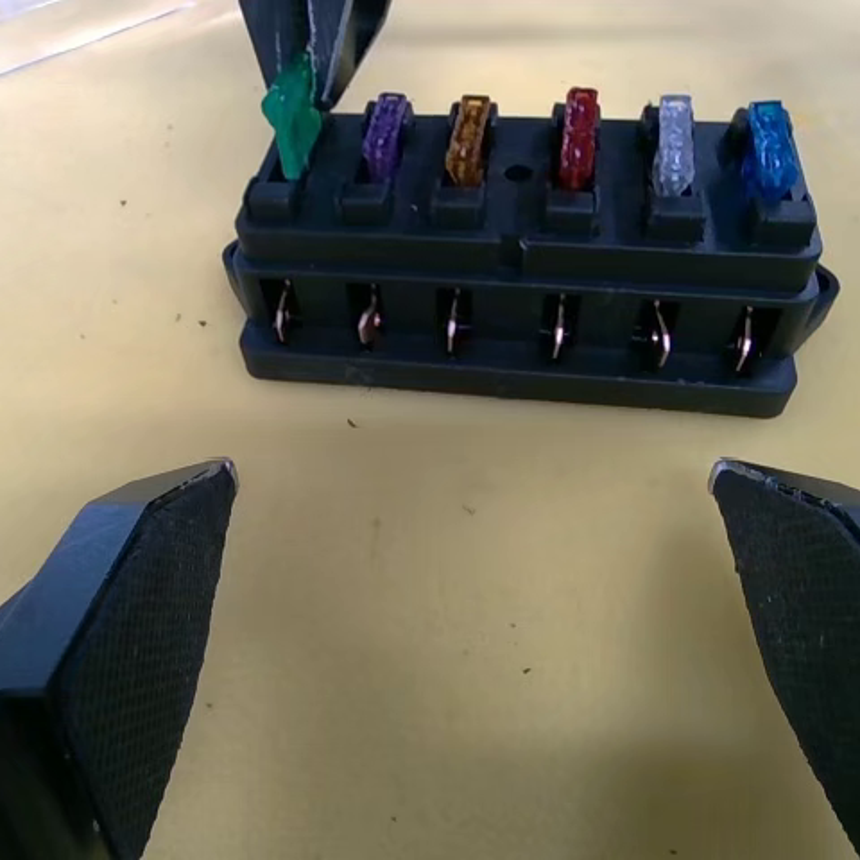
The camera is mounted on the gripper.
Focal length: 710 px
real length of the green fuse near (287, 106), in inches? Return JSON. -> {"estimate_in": 0.6}
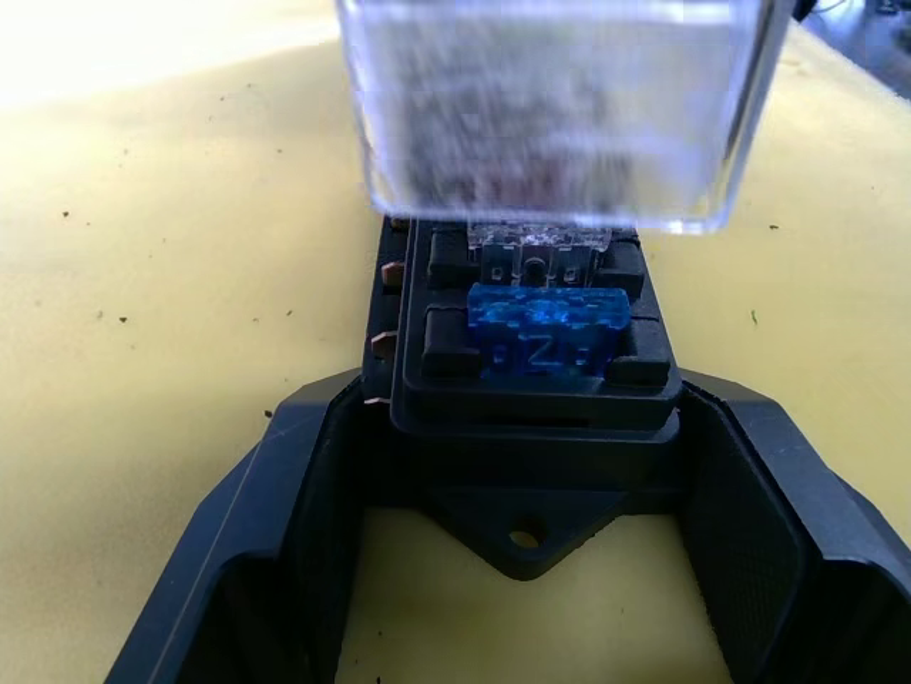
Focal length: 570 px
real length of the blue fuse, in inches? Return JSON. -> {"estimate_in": 0.8}
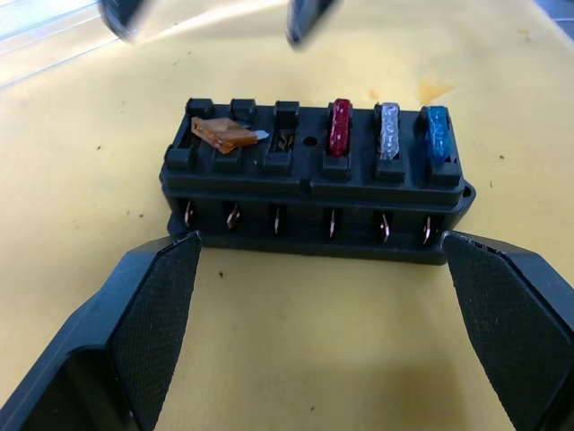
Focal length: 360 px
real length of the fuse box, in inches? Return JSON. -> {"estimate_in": 3.9}
